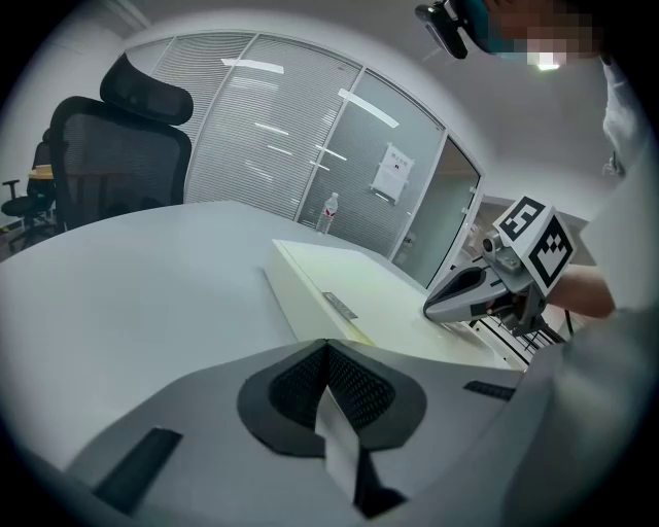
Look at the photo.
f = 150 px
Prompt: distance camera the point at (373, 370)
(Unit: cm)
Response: 6.5 centimeters

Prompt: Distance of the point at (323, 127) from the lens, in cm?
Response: 104.6 centimeters

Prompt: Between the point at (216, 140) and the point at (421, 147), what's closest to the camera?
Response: the point at (216, 140)

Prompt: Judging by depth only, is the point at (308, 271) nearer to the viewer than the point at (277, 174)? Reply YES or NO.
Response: YES

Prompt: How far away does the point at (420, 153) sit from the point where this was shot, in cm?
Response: 124.8 centimeters

